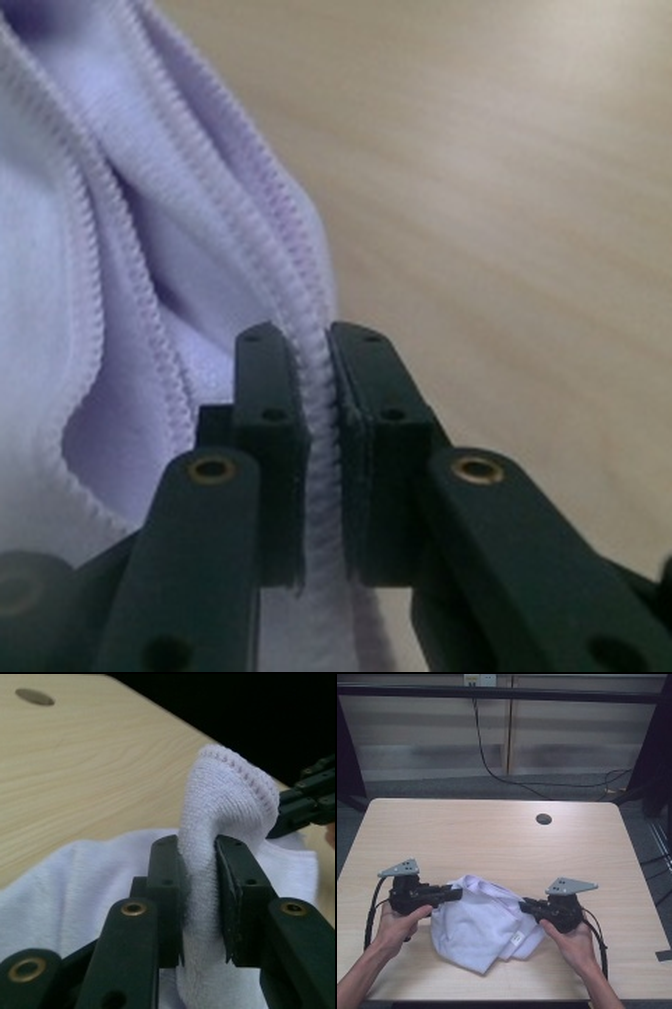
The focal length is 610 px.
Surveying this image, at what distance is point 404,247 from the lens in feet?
0.775

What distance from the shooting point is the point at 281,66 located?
1.112 ft

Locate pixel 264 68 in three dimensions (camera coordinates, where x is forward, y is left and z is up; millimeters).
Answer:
(339, 41, 151)

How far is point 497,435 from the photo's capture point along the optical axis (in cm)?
18.3

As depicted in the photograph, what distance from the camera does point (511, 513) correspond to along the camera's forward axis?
0.210 feet

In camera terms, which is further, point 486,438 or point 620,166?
point 620,166

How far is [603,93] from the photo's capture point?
0.292 metres

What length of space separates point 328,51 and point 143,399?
0.909 feet

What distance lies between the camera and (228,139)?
14.3 centimetres

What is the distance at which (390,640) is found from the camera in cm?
14.4

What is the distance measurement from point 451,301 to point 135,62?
0.132 metres

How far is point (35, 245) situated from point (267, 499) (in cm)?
9.4

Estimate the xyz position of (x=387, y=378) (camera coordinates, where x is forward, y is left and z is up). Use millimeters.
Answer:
(90, -7, -6)

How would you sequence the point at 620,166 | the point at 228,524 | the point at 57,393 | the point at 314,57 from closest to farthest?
the point at 228,524 < the point at 57,393 < the point at 620,166 < the point at 314,57

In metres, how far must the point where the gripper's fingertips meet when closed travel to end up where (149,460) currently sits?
0.044

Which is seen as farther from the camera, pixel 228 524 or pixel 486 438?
pixel 486 438

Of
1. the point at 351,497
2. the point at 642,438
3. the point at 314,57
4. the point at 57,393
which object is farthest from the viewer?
the point at 314,57

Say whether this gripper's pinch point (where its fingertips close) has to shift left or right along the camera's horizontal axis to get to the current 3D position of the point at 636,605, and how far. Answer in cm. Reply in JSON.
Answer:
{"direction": "right", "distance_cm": 3.0}

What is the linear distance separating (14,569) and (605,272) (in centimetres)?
21.0

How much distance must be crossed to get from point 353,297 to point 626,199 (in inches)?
4.33

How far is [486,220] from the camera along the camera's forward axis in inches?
9.56

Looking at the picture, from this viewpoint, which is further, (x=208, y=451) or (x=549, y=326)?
(x=549, y=326)

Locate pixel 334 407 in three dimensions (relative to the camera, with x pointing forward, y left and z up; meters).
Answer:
(0.099, 0.001, -0.012)

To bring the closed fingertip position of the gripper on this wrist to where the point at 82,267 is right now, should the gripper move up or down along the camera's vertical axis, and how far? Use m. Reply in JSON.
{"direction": "up", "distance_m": 0.023}

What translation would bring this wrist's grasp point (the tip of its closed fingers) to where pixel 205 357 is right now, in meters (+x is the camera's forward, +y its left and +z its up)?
(0.029, 0.024, 0.004)

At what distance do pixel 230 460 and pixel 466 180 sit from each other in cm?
21.4

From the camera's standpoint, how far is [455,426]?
185mm
